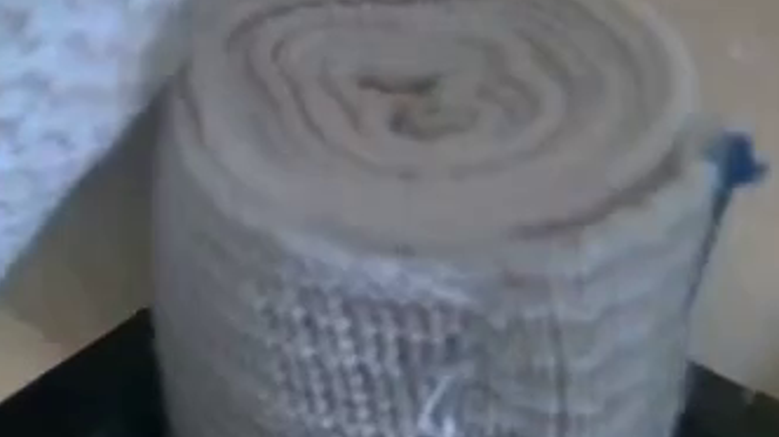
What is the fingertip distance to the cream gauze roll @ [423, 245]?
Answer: 2 inches
